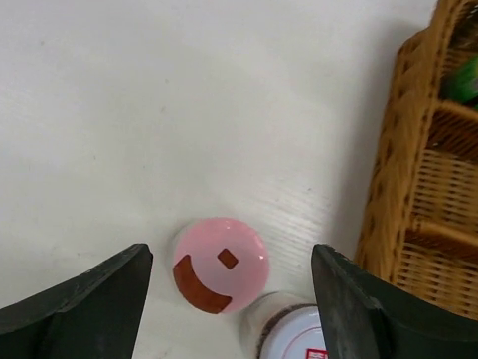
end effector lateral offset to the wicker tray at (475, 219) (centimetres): 19.7 to the right
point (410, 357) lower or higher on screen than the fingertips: lower
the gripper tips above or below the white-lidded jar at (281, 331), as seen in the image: above
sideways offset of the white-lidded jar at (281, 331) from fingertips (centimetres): 2.5 to the right
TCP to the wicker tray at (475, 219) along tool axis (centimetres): 11.4
